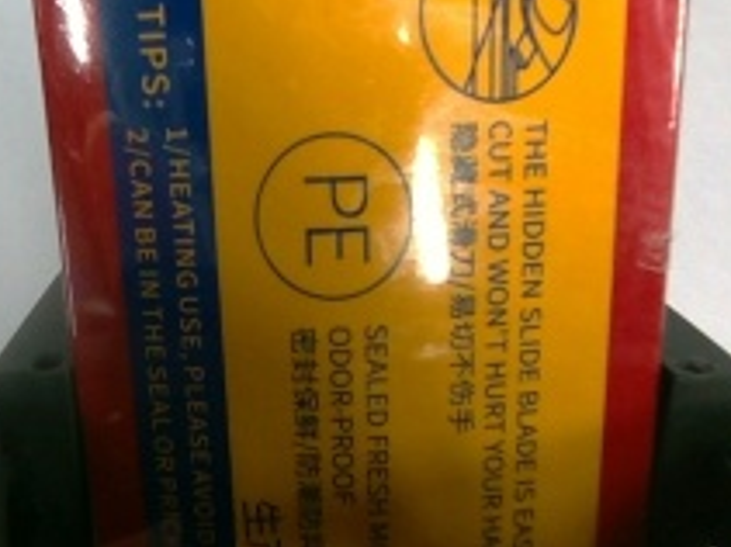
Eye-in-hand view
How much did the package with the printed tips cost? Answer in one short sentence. I can't tell its price from the photo.
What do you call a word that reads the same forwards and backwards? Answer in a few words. A palindrome
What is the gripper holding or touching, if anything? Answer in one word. Box
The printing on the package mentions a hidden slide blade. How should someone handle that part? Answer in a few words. Carefully, keeping fingers off the blade
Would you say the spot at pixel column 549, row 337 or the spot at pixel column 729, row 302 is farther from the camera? spot at pixel column 729, row 302
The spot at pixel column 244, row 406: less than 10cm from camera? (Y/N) Y
